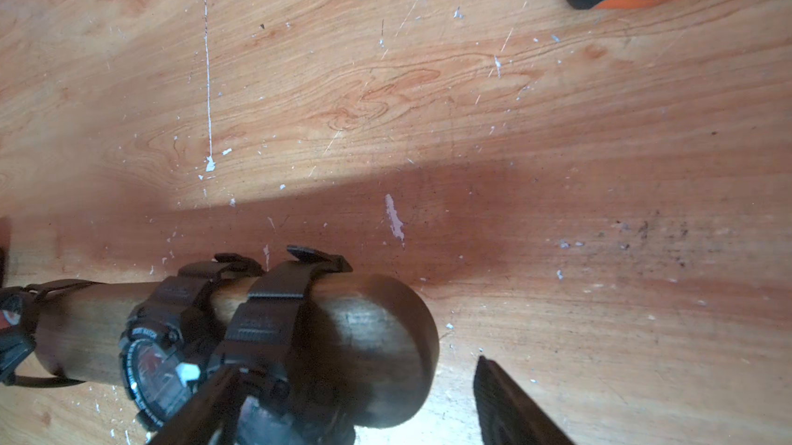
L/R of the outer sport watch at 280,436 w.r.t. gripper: left
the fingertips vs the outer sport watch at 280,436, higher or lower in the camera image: higher
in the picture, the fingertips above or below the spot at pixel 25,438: above
